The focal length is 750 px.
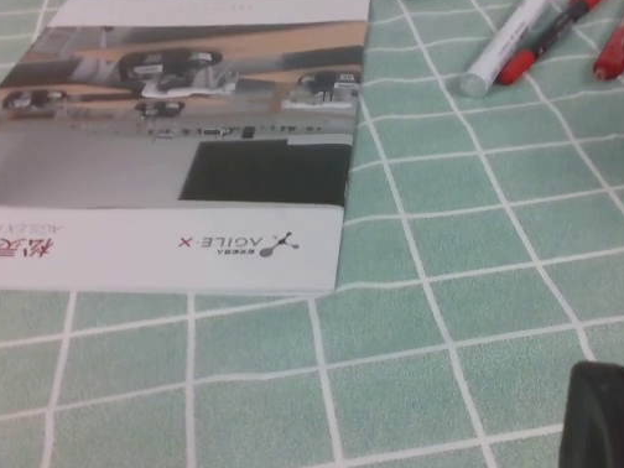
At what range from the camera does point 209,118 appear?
1.347 feet

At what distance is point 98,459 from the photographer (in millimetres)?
253

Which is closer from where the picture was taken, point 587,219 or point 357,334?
point 357,334

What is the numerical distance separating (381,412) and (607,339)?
0.297 feet

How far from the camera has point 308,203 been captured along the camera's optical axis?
347mm

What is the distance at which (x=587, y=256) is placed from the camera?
0.311 m

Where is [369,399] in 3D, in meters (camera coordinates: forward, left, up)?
(0.263, -0.020, -0.059)

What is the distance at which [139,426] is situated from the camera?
0.262 meters

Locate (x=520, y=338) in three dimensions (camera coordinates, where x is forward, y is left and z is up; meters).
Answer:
(0.280, -0.079, -0.039)

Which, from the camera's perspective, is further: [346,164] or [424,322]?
[346,164]

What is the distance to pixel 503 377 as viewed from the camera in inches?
10.49

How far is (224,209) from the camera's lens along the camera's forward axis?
1.146 feet

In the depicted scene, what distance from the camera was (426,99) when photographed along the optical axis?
412 mm

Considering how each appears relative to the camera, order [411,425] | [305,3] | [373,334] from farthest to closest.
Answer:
1. [305,3]
2. [373,334]
3. [411,425]

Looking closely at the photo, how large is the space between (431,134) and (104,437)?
0.723ft

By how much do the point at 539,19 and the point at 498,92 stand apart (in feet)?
0.318

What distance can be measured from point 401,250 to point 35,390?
155 mm

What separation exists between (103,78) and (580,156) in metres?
0.274

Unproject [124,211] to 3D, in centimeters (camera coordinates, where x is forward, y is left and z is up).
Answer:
(35.5, 8.7, 1.1)

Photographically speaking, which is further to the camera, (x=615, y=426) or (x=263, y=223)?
(x=263, y=223)

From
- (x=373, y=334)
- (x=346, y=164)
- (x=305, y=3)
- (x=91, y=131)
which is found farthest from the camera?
(x=305, y=3)

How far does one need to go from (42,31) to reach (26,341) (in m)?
0.286

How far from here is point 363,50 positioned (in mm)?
456
